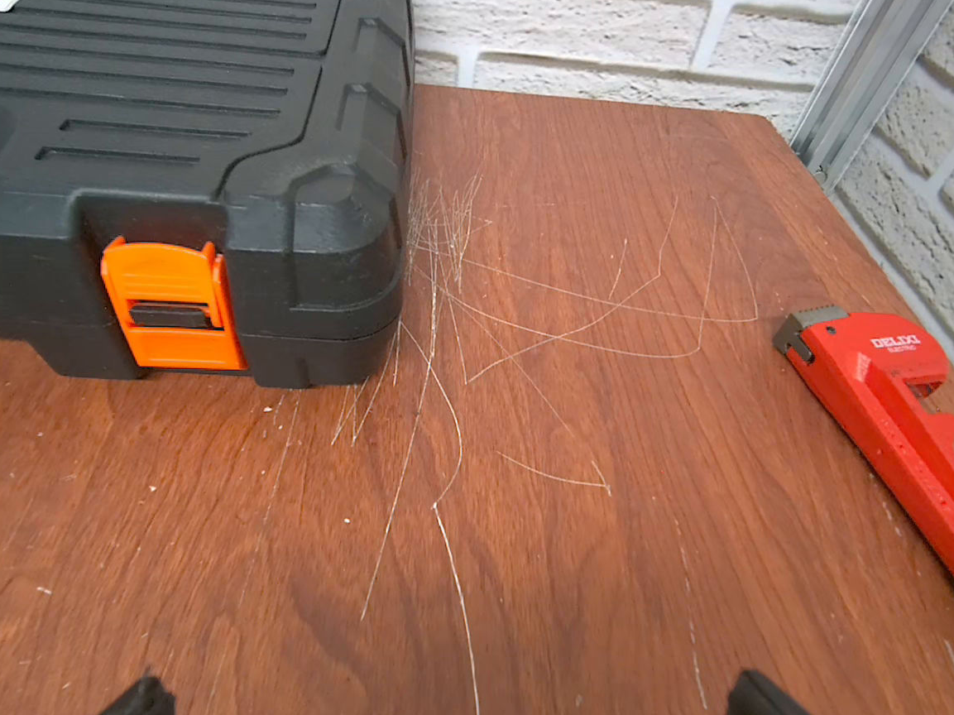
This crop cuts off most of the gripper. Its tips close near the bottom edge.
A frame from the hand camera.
What side-to-side motion aligns the claw with the large black ribbed case at (27, 117) in millimetres? Count right as positive.
-134
What side-to-side motion aligns the claw with the red pipe wrench at (889, 417) in millimetres? Use signs: + is right.
+179
For alignment with the large black ribbed case at (27, 117), how much vertical motion in the tool frame does the gripper need in millimetres? Use signs: + is up.
+81
